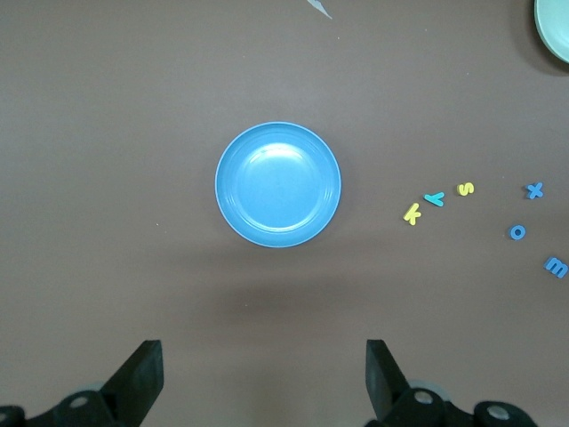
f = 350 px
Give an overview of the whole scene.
A shiny blue plate lies on a smooth grey-brown surface, with small yellow, turquoise and blue letter shapes scattered to its right. Part of a pale turquoise dish shows in the top right corner, and a small pale pointed piece is at the top edge. Two black gripper fingers reach in from the bottom.
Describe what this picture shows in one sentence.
A blue plate sits on a plain grey-brown surface with a few small colourful letters to its right and two dark gripper fingers at the bottom edge.
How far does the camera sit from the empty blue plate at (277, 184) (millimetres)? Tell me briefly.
The empty blue plate at (277, 184) appears at a camera distance of 561mm.
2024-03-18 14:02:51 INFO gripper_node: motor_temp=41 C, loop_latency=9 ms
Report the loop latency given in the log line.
9 ms
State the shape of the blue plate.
Round
